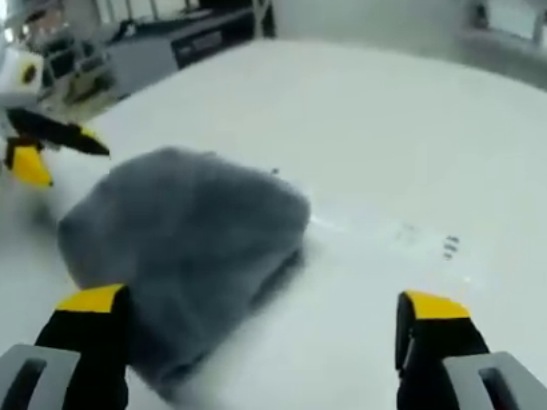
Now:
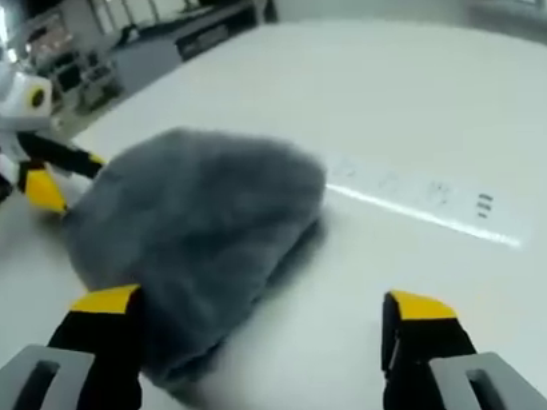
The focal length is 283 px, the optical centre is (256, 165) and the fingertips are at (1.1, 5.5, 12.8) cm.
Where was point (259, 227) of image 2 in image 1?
[245, 253]
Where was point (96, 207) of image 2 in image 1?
[91, 216]
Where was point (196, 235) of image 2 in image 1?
[187, 253]
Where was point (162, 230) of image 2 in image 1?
[154, 245]
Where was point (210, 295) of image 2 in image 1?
[198, 309]
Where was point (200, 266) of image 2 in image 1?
[190, 282]
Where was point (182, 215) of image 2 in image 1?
[174, 233]
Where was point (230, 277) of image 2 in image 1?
[217, 295]
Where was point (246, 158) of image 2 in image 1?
[237, 188]
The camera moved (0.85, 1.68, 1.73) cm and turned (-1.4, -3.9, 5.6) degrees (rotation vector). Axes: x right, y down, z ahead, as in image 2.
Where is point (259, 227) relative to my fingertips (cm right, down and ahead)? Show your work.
Match in image 1: (245, 253)
Lens distortion: too large to triangulate
Depth: about 15.8 cm
Right of the camera = (x - centre x) * depth / focal length = (259 - 256) * 15.8 / 283 = 0.2 cm
Down from the camera = (y - centre y) * depth / focal length = (227 - 165) * 15.8 / 283 = 3.5 cm
From the fingertips = (right, down, depth) - fingertips = (0.2, 3.5, 15.8) - (1.1, 5.5, 12.8) = (-0.9, -2.0, 3.0) cm
Between the fingers? no
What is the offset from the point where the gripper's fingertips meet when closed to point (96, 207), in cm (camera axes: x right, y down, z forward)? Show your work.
Match in image 1: (91, 216)
Lens distortion: too large to triangulate
Depth: about 20.9 cm
Right of the camera: about -13.5 cm
Down from the camera: about 3.5 cm
From the fingertips = (right, down, depth) - fingertips = (-13.5, 3.5, 20.9) - (1.1, 5.5, 12.8) = (-14.6, -2.0, 8.1) cm
Between the fingers? no
